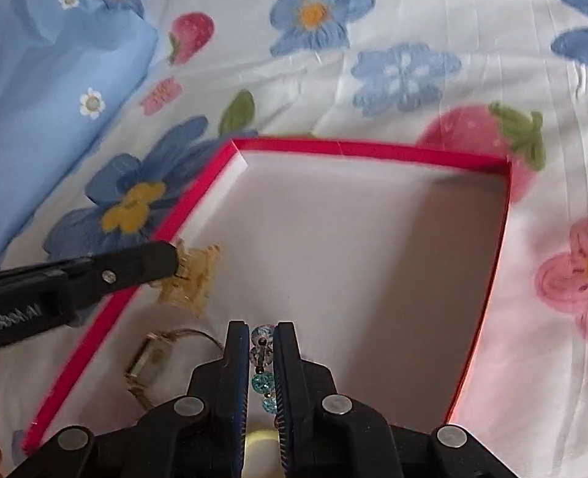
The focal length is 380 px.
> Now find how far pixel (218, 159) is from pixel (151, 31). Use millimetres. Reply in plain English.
The 3D distance between pixel (151, 31) and pixel (218, 159) comes to 367 millimeters.
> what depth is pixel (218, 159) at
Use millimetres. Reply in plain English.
The z-distance from the camera to pixel (218, 159) is 376 millimeters.
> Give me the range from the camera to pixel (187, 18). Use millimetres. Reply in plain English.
Pixel (187, 18) sits 502 millimeters from the camera.
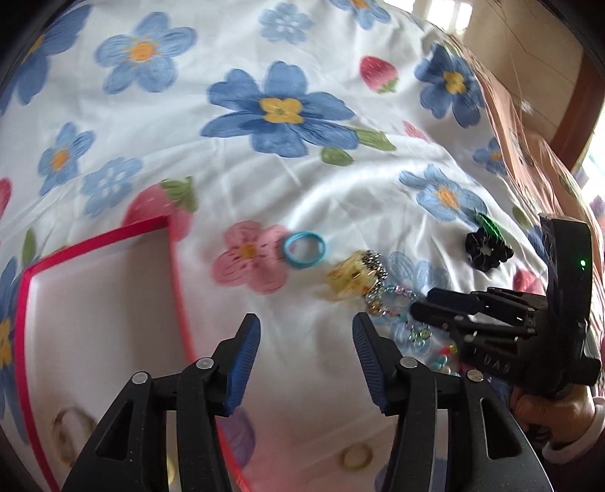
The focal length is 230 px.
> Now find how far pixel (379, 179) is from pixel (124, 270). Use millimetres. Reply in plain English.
The 3D distance between pixel (124, 270) and pixel (379, 179) comes to 334 millimeters.
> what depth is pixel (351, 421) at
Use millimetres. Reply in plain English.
The z-distance from the camera to pixel (351, 421) is 141 millimeters.
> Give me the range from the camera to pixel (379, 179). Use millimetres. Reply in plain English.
Pixel (379, 179) sits 315 millimeters from the camera.
